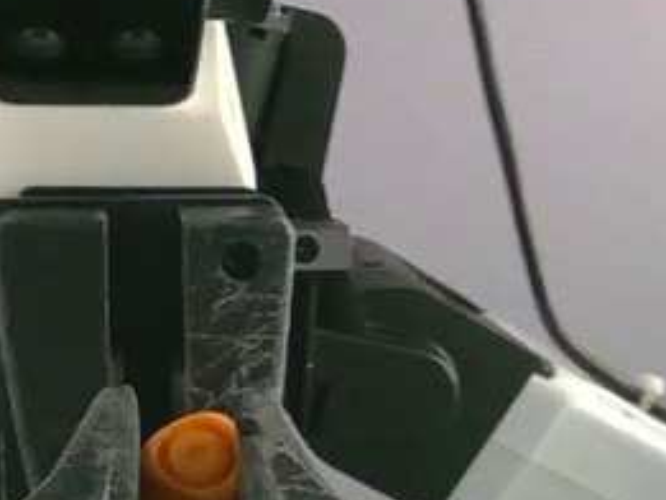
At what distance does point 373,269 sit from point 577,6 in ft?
1.365

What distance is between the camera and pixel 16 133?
7.97 inches

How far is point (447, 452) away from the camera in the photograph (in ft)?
0.993

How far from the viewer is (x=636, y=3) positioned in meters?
0.672

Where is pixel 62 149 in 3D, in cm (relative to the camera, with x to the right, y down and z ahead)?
(-5.1, -1.9, 20.4)

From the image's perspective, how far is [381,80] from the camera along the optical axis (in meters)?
0.665

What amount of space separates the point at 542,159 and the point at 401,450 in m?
0.413

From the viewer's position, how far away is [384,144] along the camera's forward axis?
67.0 cm

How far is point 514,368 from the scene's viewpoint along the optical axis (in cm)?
30.6

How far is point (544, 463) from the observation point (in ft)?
1.041

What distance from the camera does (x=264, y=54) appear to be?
0.889 feet

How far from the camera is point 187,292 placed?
195mm

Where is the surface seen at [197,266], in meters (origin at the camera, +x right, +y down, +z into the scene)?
(-0.025, 0.003, 0.195)

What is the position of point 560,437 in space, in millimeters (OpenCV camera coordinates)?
(63, 53, 317)
